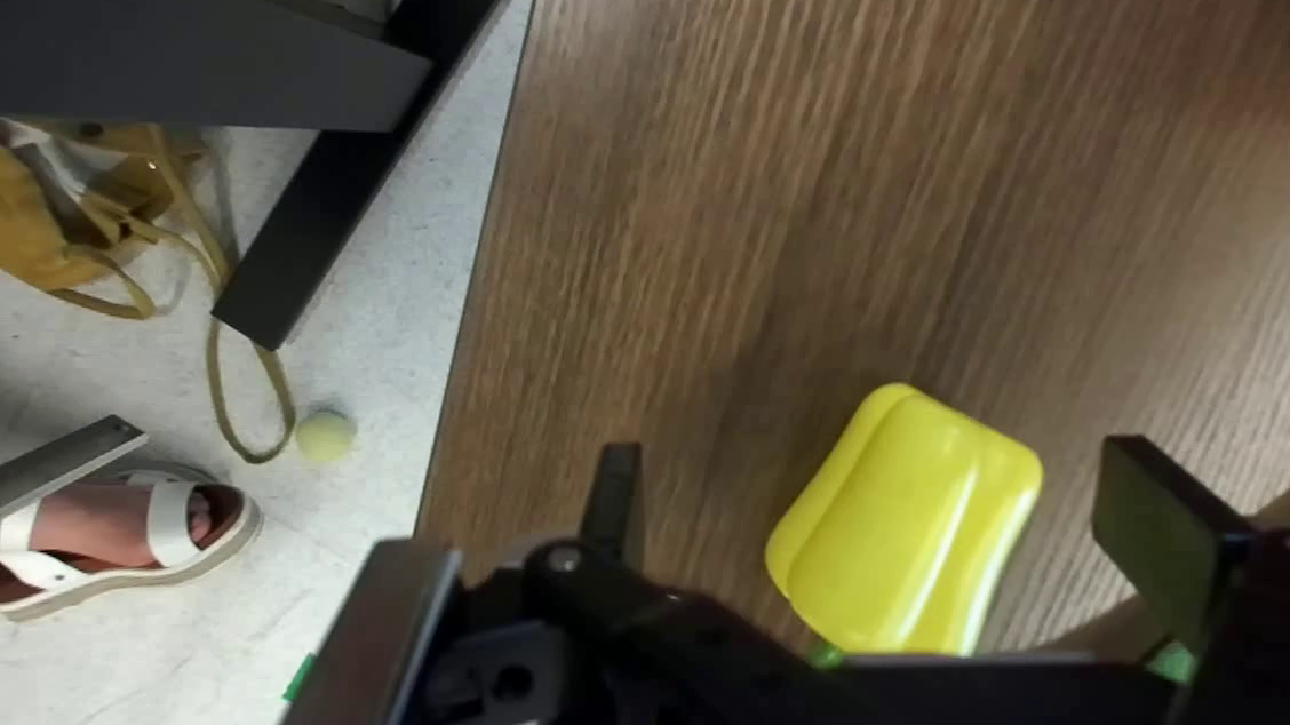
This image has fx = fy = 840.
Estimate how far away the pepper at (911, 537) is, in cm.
19.6
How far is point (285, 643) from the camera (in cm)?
100.8
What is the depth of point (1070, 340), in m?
0.215
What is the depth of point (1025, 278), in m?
0.211
